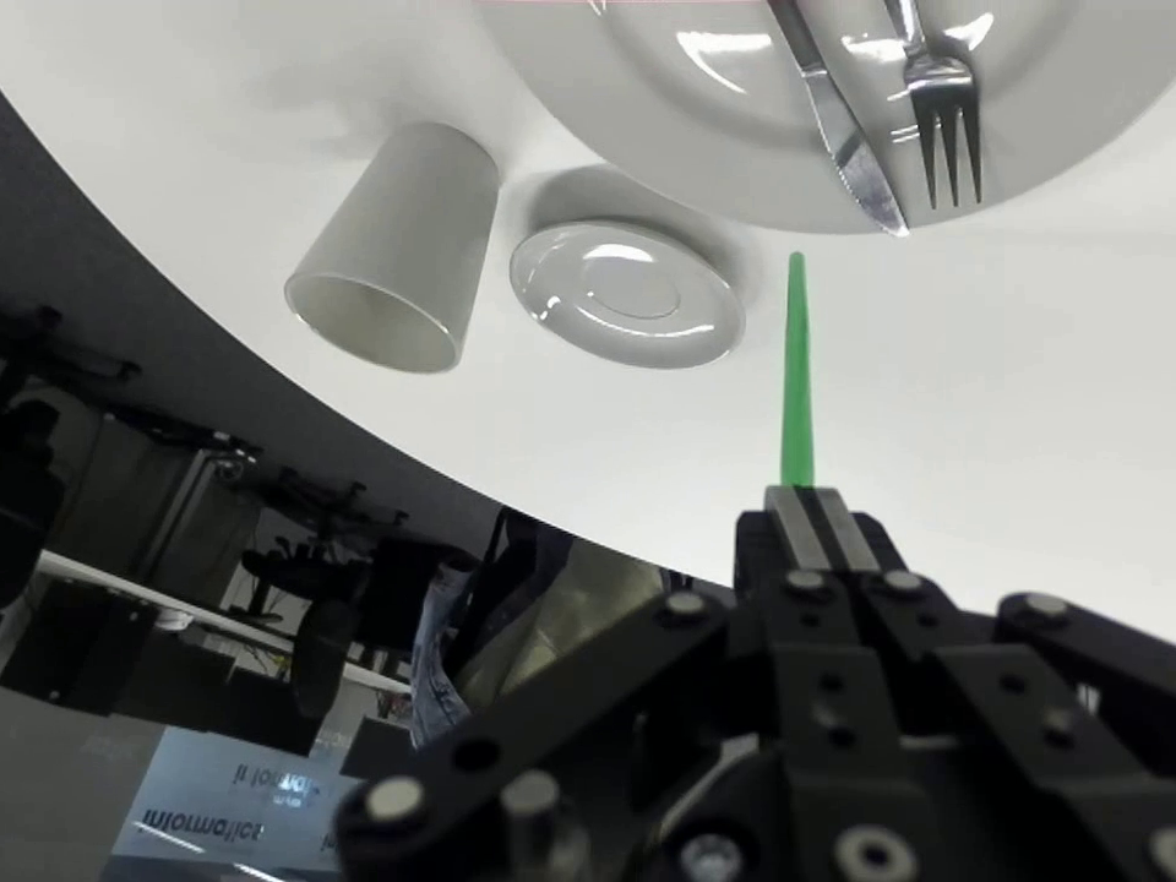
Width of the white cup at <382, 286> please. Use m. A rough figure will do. ~0.07m.
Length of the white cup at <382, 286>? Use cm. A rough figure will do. ~13cm.
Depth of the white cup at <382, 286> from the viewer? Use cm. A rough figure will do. ~38cm.
